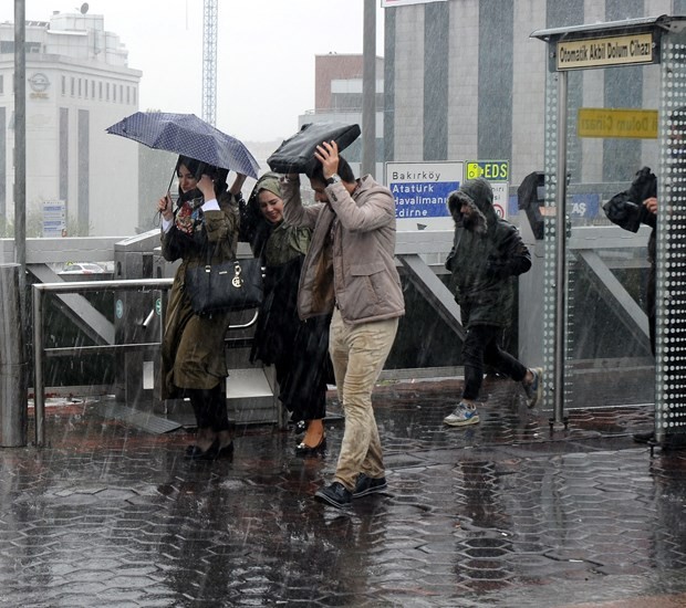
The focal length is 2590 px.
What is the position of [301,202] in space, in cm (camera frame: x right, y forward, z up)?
(-22, 1379, 54)

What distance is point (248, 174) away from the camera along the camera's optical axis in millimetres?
14428

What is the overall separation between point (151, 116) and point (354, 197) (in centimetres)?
215

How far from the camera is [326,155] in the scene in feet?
41.7

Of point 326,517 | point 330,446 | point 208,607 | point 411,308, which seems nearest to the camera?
point 208,607

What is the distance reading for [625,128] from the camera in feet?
53.3

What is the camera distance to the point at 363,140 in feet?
97.7

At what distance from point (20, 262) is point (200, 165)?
409cm

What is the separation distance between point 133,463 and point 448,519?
2988mm

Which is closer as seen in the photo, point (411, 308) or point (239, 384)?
point (239, 384)

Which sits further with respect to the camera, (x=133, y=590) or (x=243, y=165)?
(x=243, y=165)

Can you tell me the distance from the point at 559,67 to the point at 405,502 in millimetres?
4303

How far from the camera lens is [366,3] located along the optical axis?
29010 mm

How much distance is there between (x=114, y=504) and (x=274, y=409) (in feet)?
14.2

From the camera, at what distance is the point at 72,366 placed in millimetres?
19212

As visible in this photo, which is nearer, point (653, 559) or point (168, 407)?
point (653, 559)

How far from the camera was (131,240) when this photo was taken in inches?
727

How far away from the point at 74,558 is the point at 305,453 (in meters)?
4.48

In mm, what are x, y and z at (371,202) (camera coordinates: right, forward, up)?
(139, 12729, 498)

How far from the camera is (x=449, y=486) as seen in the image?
13.7 m

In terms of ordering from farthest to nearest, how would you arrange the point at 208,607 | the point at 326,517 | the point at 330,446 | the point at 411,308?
1. the point at 411,308
2. the point at 330,446
3. the point at 326,517
4. the point at 208,607

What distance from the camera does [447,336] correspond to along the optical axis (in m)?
21.3

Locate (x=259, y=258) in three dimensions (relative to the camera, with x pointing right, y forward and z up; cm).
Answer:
(-49, 1532, 27)
